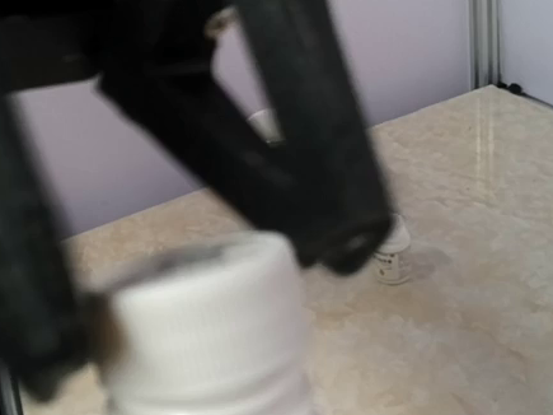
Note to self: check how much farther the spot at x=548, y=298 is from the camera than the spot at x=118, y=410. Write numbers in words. Eighteen inches.
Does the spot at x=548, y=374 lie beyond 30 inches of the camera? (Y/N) N.
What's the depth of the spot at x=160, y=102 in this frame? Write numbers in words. Five inches.
